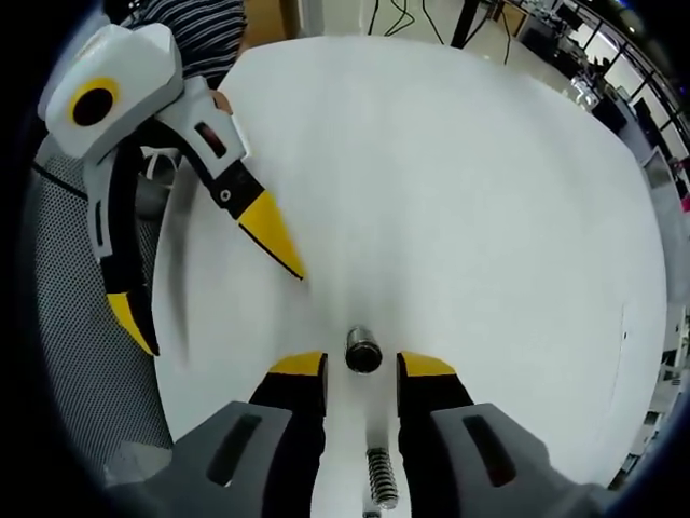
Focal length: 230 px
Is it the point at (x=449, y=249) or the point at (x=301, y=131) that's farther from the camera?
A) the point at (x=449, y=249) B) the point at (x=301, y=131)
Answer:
B
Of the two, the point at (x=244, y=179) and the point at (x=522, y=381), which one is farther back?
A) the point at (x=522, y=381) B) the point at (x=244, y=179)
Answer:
A
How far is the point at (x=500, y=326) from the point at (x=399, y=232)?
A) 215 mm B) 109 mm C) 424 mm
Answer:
B
